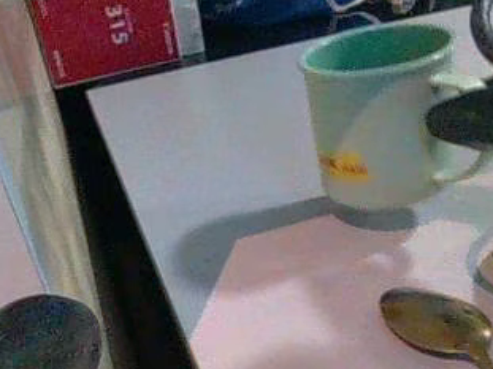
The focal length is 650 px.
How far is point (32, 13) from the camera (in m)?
0.68
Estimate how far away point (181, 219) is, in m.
0.42
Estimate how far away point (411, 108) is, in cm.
31.2
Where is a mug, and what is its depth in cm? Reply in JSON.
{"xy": [376, 78], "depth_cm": 30.4}
